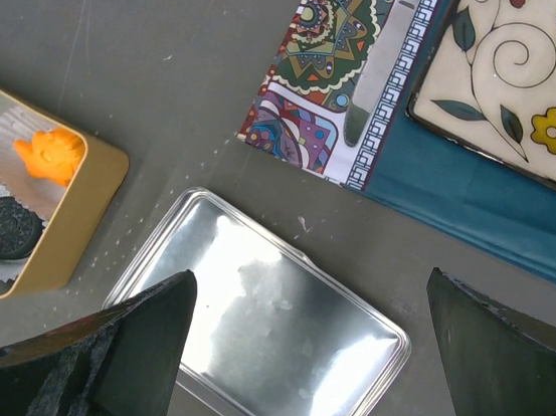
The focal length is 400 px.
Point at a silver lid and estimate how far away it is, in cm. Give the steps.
Pixel: (261, 346)
Edge pixels: (141, 247), (369, 413)
Apparent span = sqrt((369 - 141)**2 + (413 - 247)**2) = 282 px
Physical span ~ 20.3 cm
Depth = focal length * physical span / apparent span = 400 * 20.3 / 282 = 28.8 cm
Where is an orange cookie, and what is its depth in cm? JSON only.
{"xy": [50, 153], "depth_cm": 25.4}
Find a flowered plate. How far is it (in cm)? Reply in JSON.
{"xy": [543, 94], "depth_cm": 27.5}
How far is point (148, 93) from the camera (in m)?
0.291
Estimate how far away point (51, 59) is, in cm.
29.4
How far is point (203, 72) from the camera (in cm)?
29.0
